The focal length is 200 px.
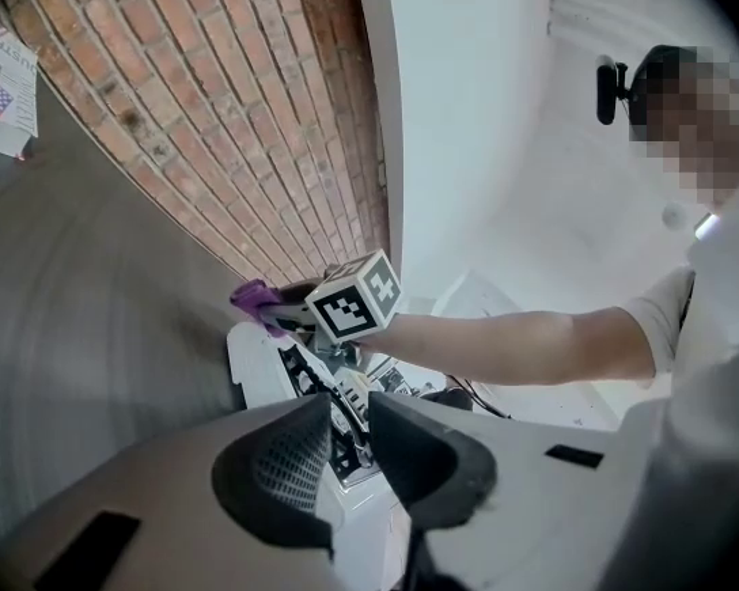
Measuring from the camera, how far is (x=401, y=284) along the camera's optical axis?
1460 mm

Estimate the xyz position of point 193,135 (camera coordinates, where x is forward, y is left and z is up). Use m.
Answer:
(0.289, 0.380, 0.360)

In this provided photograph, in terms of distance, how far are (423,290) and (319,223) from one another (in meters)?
1.11

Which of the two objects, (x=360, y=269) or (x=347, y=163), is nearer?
(x=360, y=269)

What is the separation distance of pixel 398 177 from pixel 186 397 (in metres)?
0.83

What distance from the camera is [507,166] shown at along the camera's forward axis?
135.5cm

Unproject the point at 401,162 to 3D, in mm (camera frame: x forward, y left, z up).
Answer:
(635, -116, 456)

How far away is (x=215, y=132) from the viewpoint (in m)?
0.32

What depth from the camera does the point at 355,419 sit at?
38.1 centimetres

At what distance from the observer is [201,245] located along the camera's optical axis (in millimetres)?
471

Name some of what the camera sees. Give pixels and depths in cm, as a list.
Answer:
- stove [257, 364]: 25.7 cm
- brick wall [223, 127]: 32.3 cm

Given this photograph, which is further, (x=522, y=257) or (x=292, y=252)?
(x=522, y=257)

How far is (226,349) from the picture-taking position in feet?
0.97

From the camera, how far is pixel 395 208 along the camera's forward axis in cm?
85.7

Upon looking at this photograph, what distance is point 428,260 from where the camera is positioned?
4.899 ft

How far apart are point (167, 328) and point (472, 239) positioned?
216.9cm

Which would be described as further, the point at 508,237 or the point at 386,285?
the point at 508,237

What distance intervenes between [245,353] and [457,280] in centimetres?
172.0
